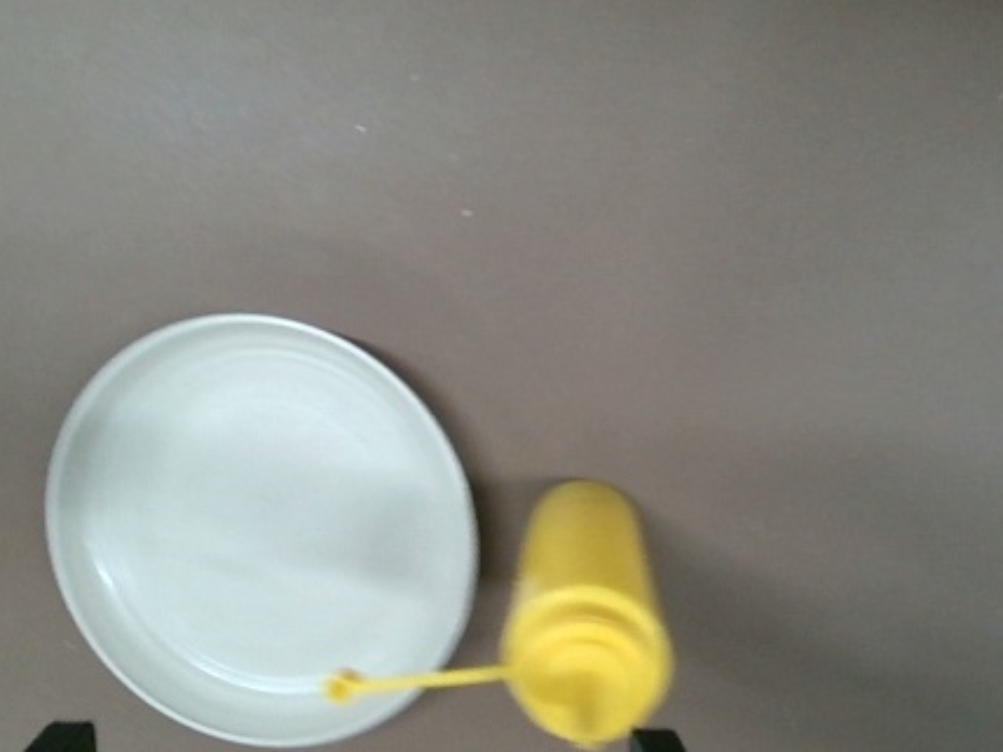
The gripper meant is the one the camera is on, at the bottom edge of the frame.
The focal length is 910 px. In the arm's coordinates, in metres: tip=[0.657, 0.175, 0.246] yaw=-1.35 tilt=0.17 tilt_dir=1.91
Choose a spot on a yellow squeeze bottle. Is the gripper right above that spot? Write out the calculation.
Yellow squeeze bottle: pixel (584, 650)
Spot straight below the gripper: (498, 478)
Gap right in the image ≈ 0.038 m
Gap up in the image ≈ -0.019 m
Image right, in the arm's axes = (cos(yaw), sin(yaw)) = (cos(-1.35), sin(-1.35)) = (0.219, -0.976)
Image up, in the arm's axes = (-sin(yaw), cos(yaw)) = (0.976, 0.219)
Move = gap right × image right + gap up × image up = 0.038 × (0.219, -0.976) + (-0.019) × (0.976, 0.219) = (-0.010, -0.041) m
New position = tip + move = (0.657, 0.175) + (-0.010, -0.041) = (0.647, 0.134) m
Distance to move = √((-0.010)² + (-0.041)²) = 0.042 m
Lined up (within 0.02 m)? 0.042 ≥ 0.02, so no
